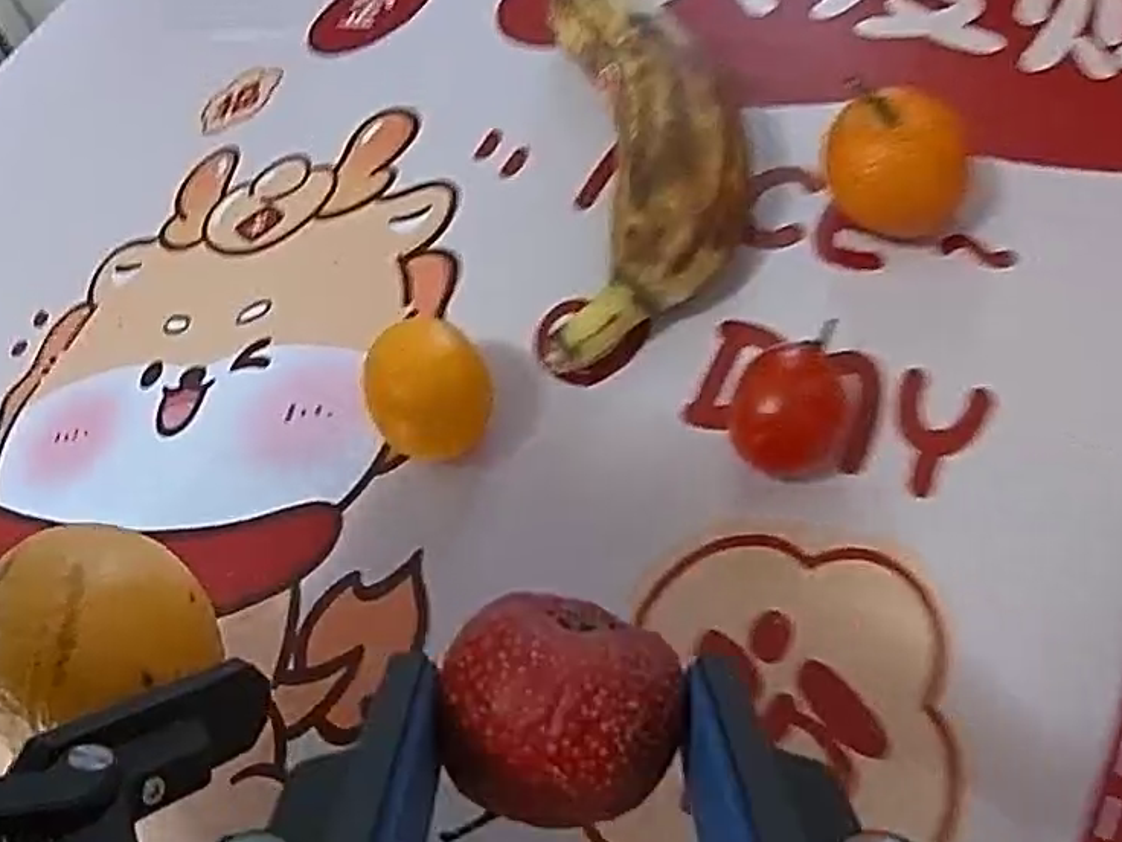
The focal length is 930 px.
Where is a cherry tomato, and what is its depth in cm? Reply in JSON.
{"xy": [788, 409], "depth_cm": 19.1}
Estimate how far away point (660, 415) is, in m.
0.223
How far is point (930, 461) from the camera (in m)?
0.198
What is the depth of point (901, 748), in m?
0.169
